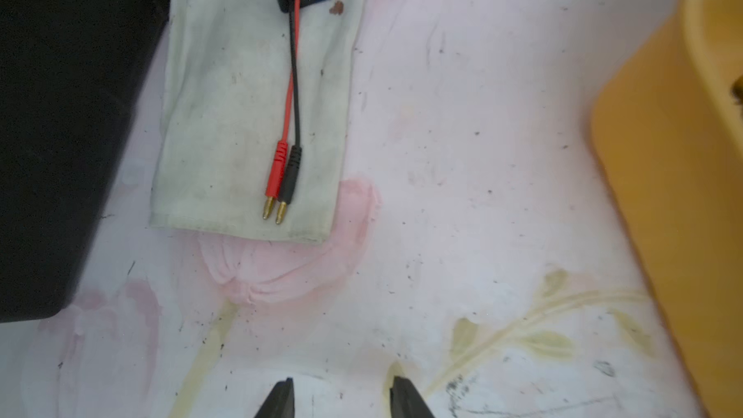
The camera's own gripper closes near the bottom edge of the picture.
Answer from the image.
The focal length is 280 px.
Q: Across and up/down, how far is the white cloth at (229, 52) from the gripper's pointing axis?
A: left: 6.9 cm, then up: 10.7 cm
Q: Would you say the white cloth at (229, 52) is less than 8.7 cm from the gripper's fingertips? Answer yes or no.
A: no
